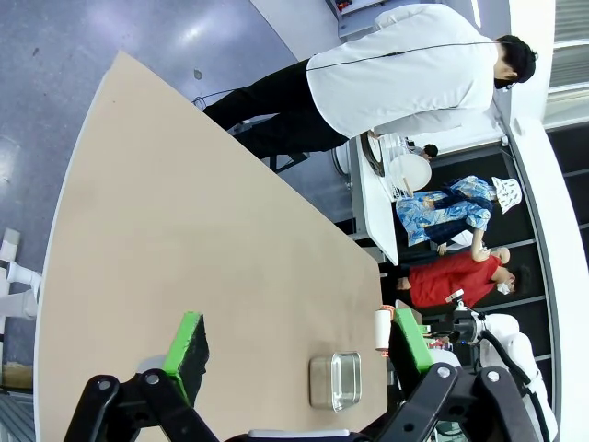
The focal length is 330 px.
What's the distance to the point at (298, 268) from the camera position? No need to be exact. About 69 cm
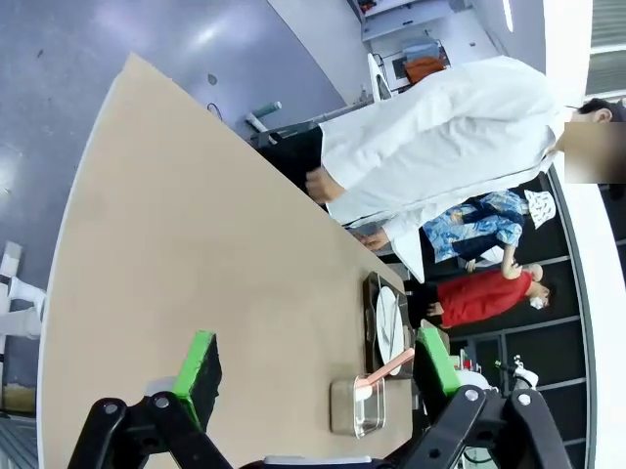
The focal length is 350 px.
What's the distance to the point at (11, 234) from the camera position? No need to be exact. About 78 cm
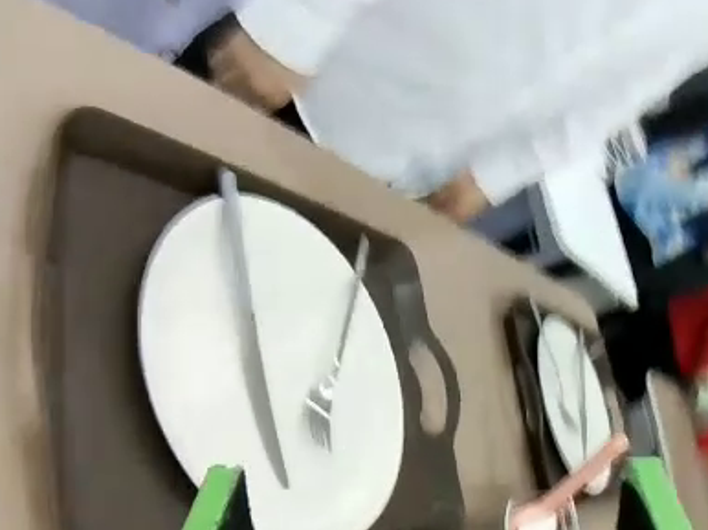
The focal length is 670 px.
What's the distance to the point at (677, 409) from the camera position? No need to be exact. About 208 cm
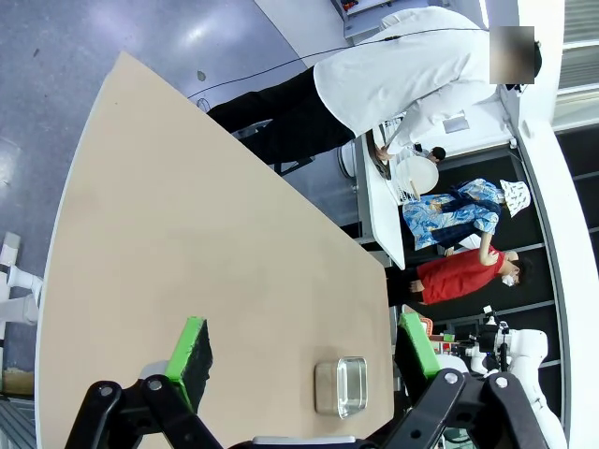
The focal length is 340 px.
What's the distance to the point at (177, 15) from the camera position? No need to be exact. About 166 cm
